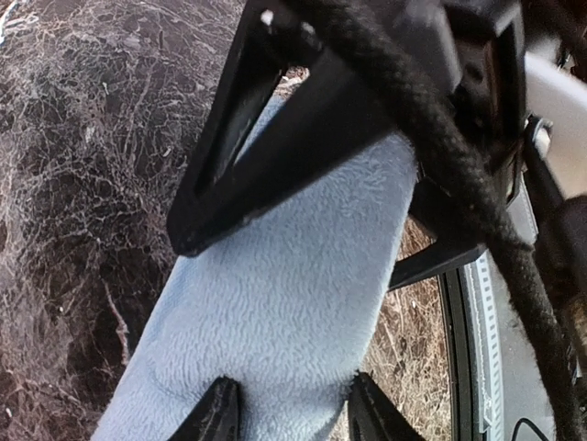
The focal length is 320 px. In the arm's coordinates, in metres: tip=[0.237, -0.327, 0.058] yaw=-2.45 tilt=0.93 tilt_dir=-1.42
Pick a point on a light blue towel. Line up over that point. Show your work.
Light blue towel: pixel (273, 310)
Going straight down, the gripper lands at: (293, 388)
Offset right in the picture ≈ -0.012 m
Offset up in the picture ≈ 0.025 m
Picture right, in the arm's axes = (cos(yaw), sin(yaw)) = (cos(-2.45), sin(-2.45)) = (-0.770, -0.638)
Picture up, in the arm's axes = (-sin(yaw), cos(yaw)) = (0.638, -0.770)
Move = offset right · picture right + offset up · picture up = -0.012 · (-0.770, -0.638) + 0.025 · (0.638, -0.770) = (0.025, -0.012) m
New position = tip + move = (0.237, -0.327) + (0.025, -0.012) = (0.262, -0.339) m
Length of the move = √(0.025² + (-0.012)²) = 0.028 m
Lined up to begin with (within 0.02 m)? 0.028 ≥ 0.02, so no
